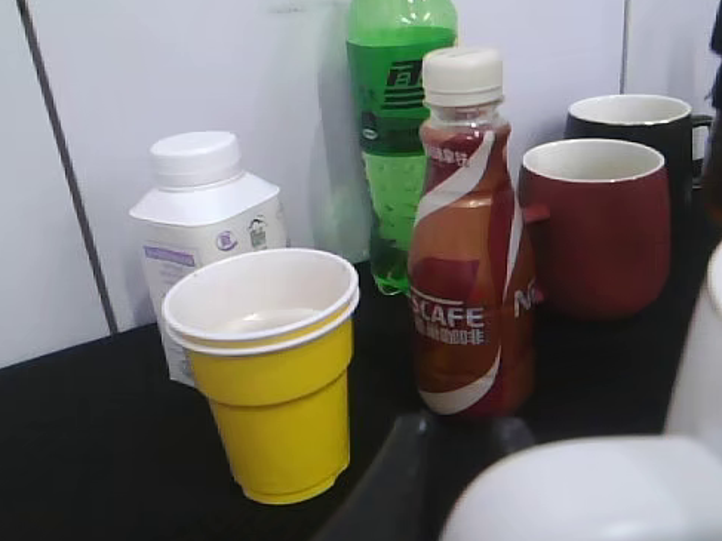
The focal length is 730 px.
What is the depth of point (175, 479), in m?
0.295
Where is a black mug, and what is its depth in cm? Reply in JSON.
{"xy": [656, 120], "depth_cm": 49.1}
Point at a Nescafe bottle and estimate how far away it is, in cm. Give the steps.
Position in the image: (470, 267)
Edges: (453, 48), (483, 417)
Span in pixels = √((483 - 453)² + (417 - 48)²) = 370 px
True span ≈ 15.2 cm
Depth = focal length × true span / span in pixels = 730 × 15.2 / 370 = 30.0 cm
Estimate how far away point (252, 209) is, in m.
0.331
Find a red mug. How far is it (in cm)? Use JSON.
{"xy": [593, 194], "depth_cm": 36.2}
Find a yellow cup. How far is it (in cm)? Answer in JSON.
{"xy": [257, 372], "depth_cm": 24.9}
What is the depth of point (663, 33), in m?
0.568
